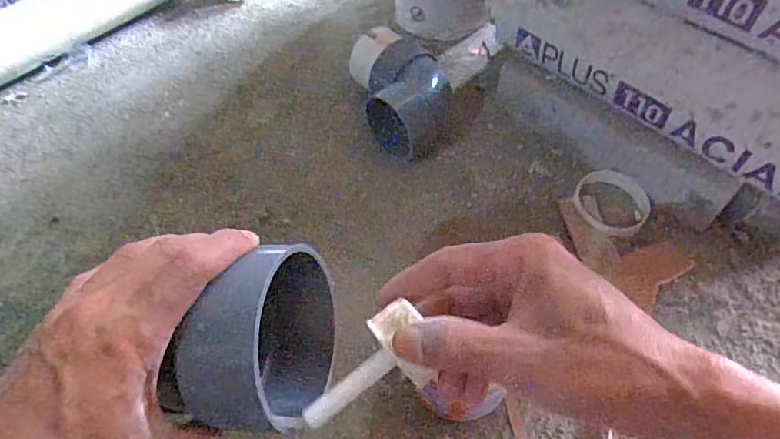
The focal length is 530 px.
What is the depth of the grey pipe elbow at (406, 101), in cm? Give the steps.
Opposite edges: (378, 26), (424, 153)
Physical size: about 19.1 cm
Apparent size = sqrt((424 - 378)^2 + (153 - 26)^2) = 135 px
Depth = focal length * physical size / apparent size = 530 * 19.1 / 135 = 75.0 cm
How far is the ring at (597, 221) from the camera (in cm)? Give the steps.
Opposite edges: (572, 202), (651, 202)
Physical size: about 9.7 cm
Apparent size = 651 - 572 = 79 px
Depth = focal length * physical size / apparent size = 530 * 9.7 / 79 = 65.1 cm
